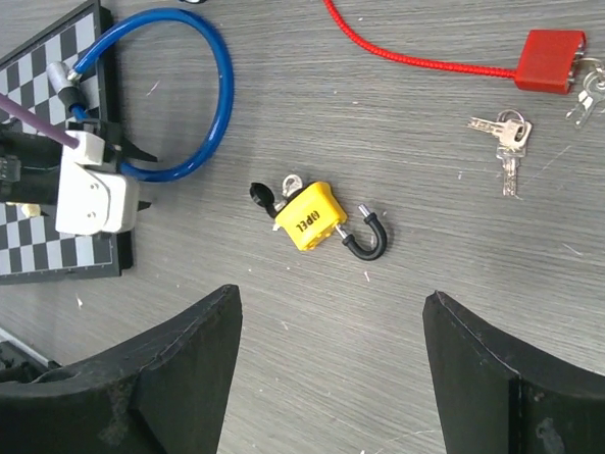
In the camera's view, which direction should the gripper travel to reach the red lock, right or left?
Answer: Right
Looking at a transparency of this image from the side where it reads correctly, is the red lock to the left or right?
Answer: Right
